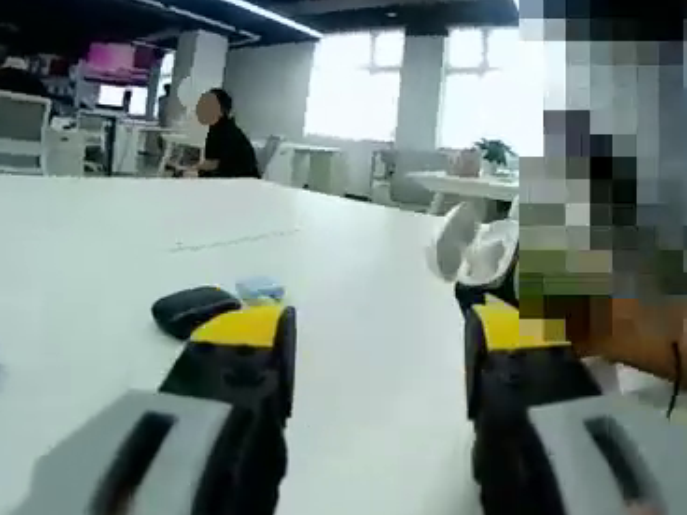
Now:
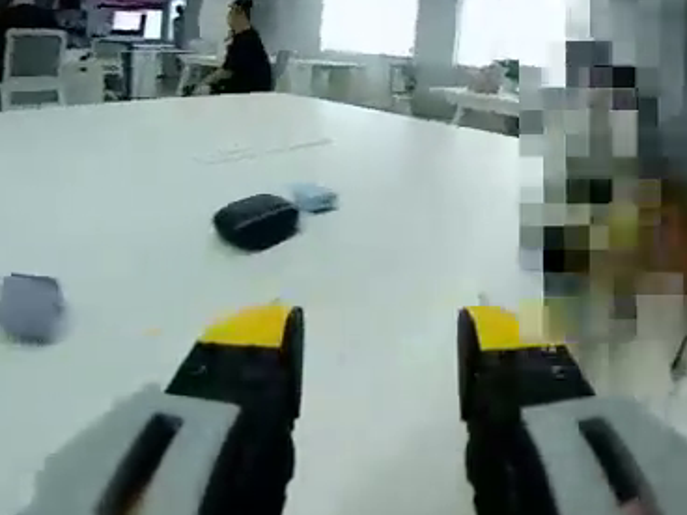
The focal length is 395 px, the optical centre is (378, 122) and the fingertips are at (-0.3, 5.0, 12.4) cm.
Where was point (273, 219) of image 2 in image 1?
[211, 312]
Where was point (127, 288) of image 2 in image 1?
[62, 362]
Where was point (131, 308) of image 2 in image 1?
[62, 381]
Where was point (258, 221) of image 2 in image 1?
[197, 313]
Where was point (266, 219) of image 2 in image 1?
[205, 311]
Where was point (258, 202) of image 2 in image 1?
[201, 294]
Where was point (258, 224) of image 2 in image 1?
[196, 316]
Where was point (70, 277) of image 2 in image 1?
[8, 341]
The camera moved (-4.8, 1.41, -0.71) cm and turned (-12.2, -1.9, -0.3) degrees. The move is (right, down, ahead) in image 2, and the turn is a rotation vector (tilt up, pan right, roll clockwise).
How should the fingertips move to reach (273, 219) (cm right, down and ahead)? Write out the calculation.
Match in image 1: (211, 312)
Lens distortion: too large to triangulate
Depth by eye: about 35.0 cm
Right of the camera: about -9.7 cm
Down from the camera: about 9.0 cm
From the fingertips = (right, down, depth) - fingertips = (-9.7, 9.0, 35.0) - (-0.3, 5.0, 12.4) = (-9.4, 4.0, 22.6) cm
Between the fingers? no
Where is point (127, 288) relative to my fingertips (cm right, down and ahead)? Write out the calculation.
Match in image 1: (62, 362)
Lens distortion: too large to triangulate
Depth by eye: about 23.2 cm
Right of the camera: about -18.7 cm
Down from the camera: about 12.4 cm
From the fingertips = (right, down, depth) - fingertips = (-18.7, 12.4, 23.2) - (-0.3, 5.0, 12.4) = (-18.4, 7.4, 10.8) cm
Between the fingers? no
